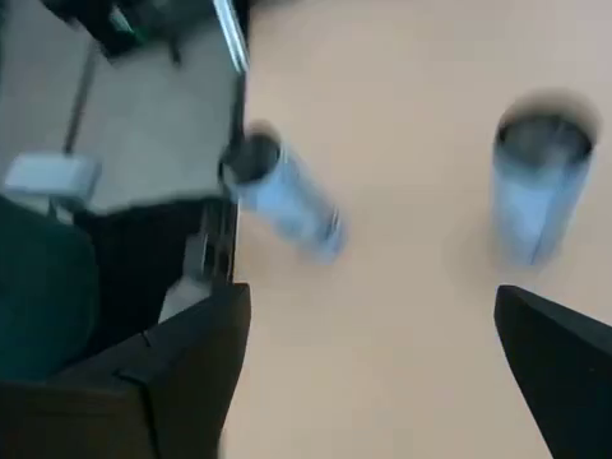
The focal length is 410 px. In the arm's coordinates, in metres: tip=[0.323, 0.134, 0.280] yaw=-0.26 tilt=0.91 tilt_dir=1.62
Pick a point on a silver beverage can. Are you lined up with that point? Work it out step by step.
Silver beverage can: pixel (545, 135)
Where the gripper would land if lowered straight down: (476, 404)
Offset right in the image: about 0.074 m
Offset up in the image: about 0.134 m
Image right, in the arm's axes = (cos(yaw), sin(yaw)) = (cos(-0.26), sin(-0.26)) = (0.966, -0.257)
Image up, in the arm's axes = (-sin(yaw), cos(yaw)) = (0.257, 0.966)
Move = offset right * image right + offset up * image up = 0.074 * (0.966, -0.257) + 0.134 * (0.257, 0.966) = (0.106, 0.110) m
New position = tip + move = (0.323, 0.134) + (0.106, 0.110) = (0.429, 0.244) m
Distance to move = sqrt(0.106^2 + 0.110^2) = 0.153 m
Lined up (within 0.02 m)? 0.153 >= 0.02, so no
